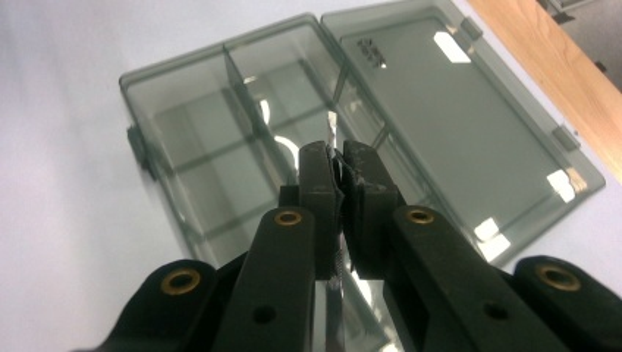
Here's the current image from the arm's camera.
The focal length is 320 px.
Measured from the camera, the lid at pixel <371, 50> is 25.1 cm away.
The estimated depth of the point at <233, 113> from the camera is 22.8 cm.
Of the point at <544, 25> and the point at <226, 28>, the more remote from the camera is the point at <544, 25>.
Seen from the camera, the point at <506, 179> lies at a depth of 23.3 cm.
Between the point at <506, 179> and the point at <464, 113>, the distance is 5.9 cm.
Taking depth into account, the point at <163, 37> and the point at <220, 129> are 9.6 cm apart.
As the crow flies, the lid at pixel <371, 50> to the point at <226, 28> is 11.9 cm.
